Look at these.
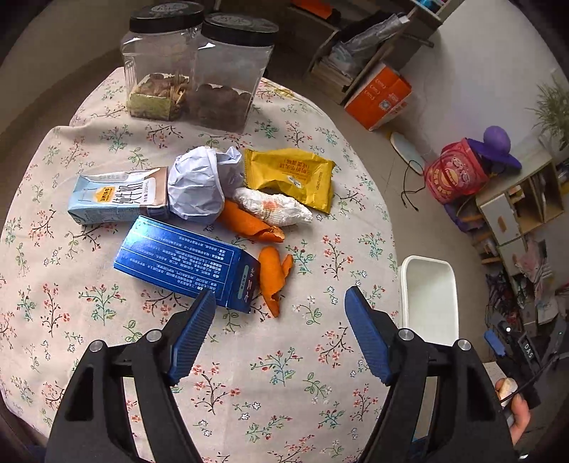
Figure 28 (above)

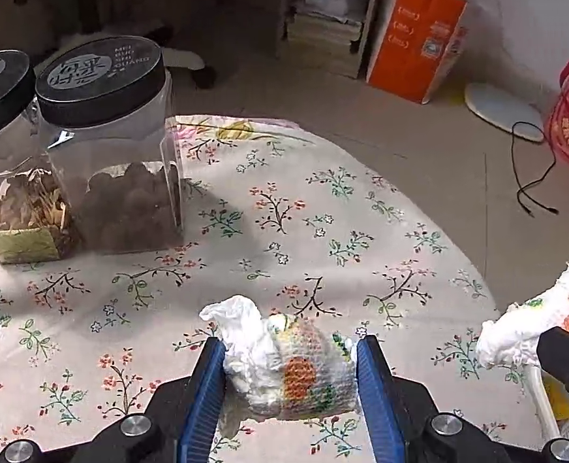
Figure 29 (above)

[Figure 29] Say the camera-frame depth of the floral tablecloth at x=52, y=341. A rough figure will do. About 27 centimetres
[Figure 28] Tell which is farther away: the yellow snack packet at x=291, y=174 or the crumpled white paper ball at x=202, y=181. The yellow snack packet
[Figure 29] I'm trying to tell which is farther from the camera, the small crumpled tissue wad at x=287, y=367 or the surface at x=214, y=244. The surface at x=214, y=244
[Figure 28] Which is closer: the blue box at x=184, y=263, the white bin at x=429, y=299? The blue box
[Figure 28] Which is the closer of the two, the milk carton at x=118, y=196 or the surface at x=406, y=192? The milk carton at x=118, y=196
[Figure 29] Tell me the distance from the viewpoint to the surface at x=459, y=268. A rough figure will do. About 36 centimetres
